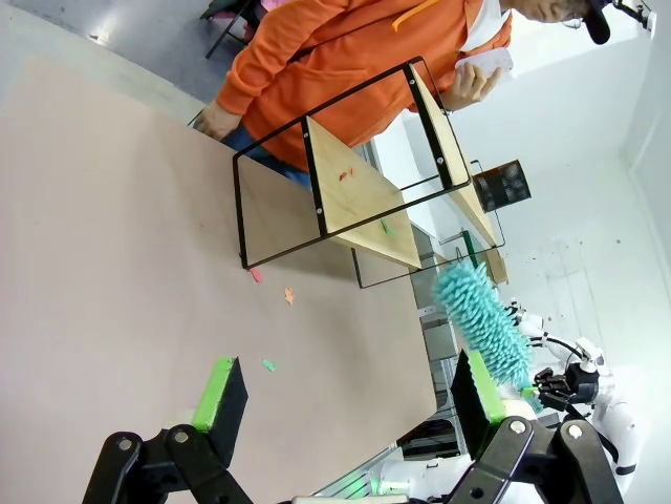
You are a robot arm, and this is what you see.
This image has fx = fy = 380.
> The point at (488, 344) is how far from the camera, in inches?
Around 25.6 inches.
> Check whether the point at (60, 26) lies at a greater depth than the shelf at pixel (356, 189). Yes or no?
Yes
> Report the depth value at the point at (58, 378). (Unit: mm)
It's 271 millimeters away.
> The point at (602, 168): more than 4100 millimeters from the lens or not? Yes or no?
No
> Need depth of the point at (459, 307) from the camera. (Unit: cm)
The point at (459, 307) sits about 64.0 centimeters away.
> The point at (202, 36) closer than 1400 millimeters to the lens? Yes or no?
No
